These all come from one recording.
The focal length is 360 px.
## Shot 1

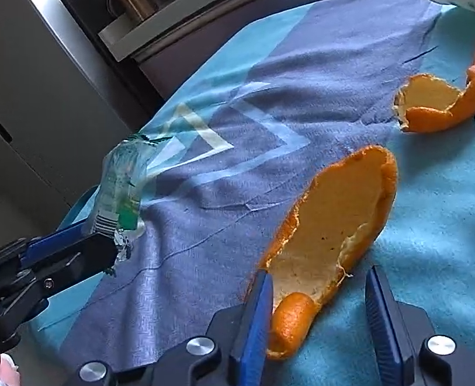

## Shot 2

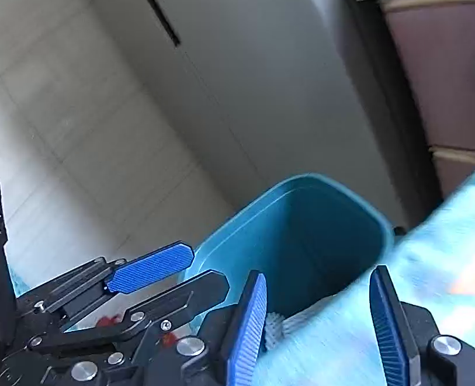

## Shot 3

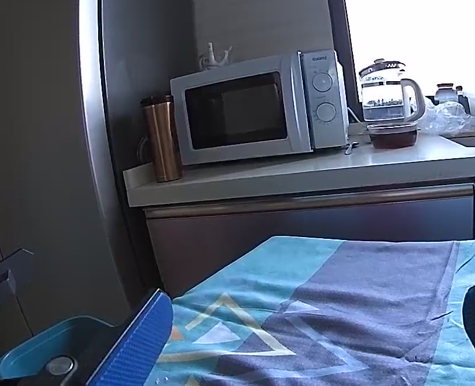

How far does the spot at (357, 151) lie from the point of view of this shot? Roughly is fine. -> 83 cm
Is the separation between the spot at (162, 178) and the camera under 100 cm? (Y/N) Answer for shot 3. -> Y
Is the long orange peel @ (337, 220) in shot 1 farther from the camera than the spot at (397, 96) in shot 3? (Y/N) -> N
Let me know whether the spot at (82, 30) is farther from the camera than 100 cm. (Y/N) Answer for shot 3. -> N
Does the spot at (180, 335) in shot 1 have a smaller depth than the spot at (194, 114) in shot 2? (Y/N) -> Y
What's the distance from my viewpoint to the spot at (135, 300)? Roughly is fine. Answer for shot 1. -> 20 cm
